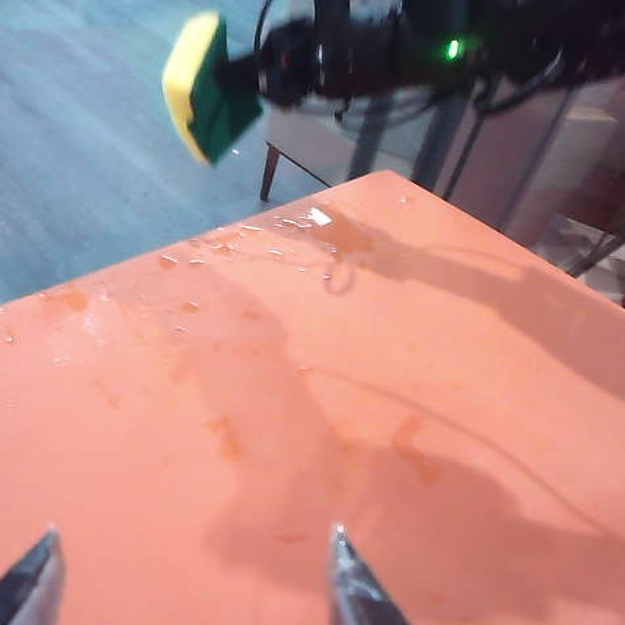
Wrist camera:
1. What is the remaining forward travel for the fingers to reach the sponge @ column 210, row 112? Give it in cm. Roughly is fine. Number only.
44
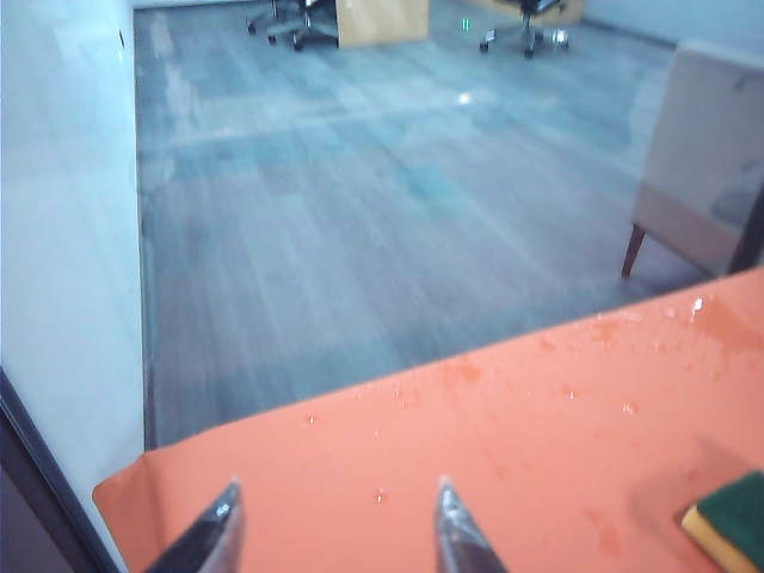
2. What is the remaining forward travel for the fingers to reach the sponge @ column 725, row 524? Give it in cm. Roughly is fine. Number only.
18
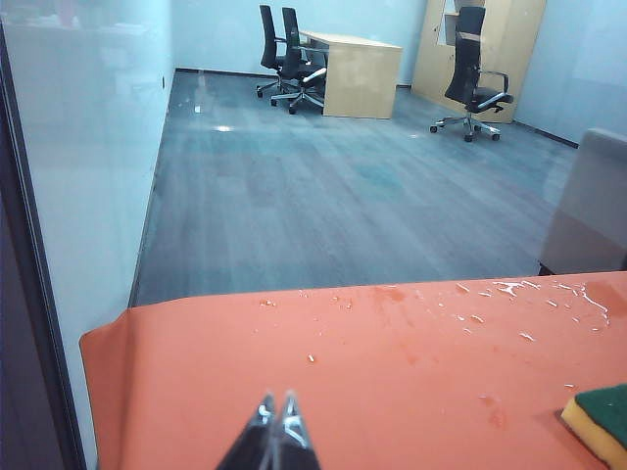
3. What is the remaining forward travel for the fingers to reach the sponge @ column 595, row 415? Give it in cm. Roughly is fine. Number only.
17
